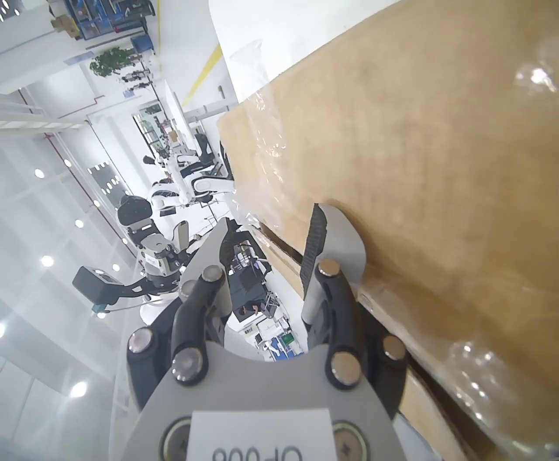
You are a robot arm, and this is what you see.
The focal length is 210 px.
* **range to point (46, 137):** 5.06 metres.
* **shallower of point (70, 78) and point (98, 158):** Point (70, 78).
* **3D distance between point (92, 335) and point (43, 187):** 3.60 metres.
